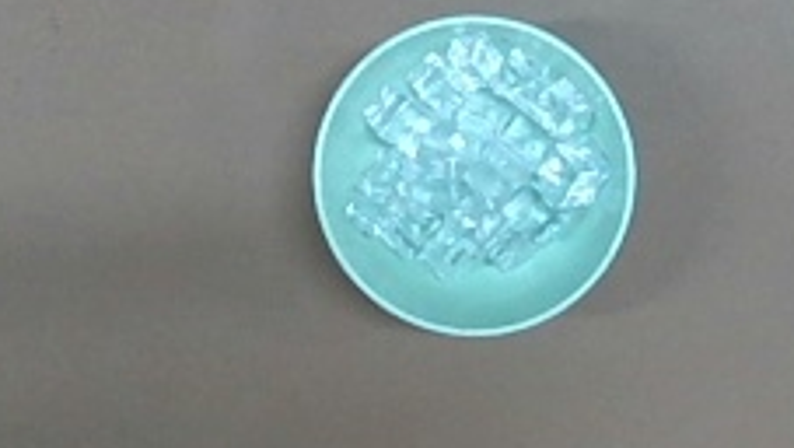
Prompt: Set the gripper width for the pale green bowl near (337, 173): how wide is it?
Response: Something like 137 mm.

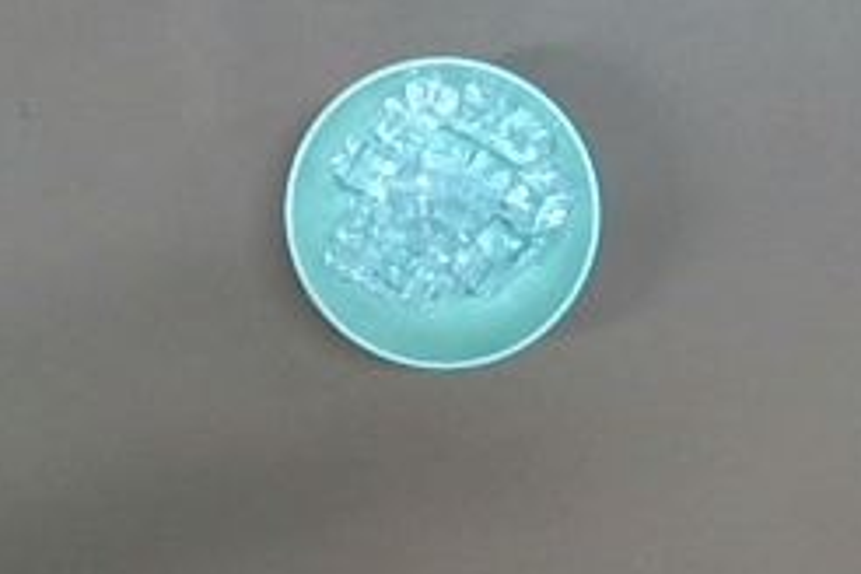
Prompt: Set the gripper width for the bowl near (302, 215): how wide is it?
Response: Something like 135 mm.

